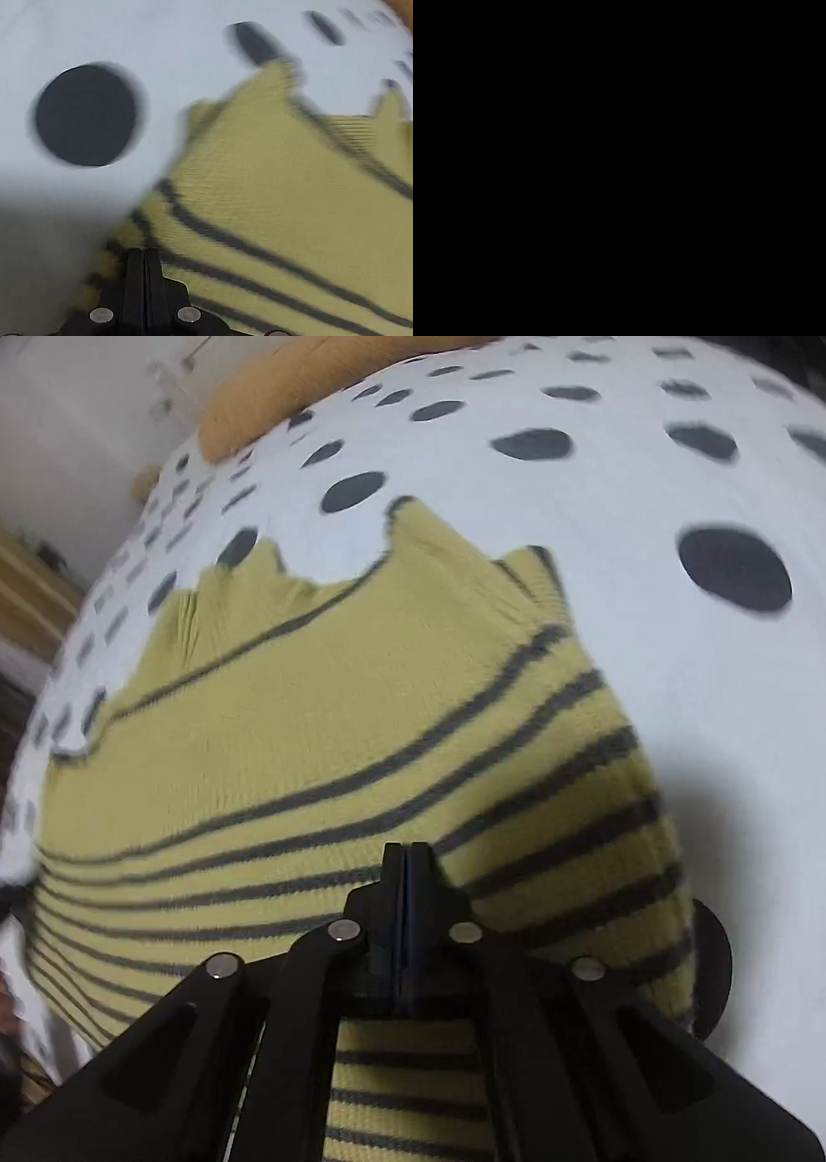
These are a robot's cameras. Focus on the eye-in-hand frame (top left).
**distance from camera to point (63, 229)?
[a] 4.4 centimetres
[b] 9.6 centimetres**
b

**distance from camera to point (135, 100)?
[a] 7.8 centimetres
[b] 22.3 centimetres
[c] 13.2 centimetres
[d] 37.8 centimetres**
c

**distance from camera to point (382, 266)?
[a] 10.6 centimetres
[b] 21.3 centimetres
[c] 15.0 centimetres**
c

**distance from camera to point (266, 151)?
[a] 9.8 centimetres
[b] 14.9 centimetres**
b

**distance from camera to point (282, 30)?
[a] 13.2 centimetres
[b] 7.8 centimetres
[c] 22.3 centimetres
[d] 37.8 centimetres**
c

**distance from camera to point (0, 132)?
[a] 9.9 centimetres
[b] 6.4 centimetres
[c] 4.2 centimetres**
a

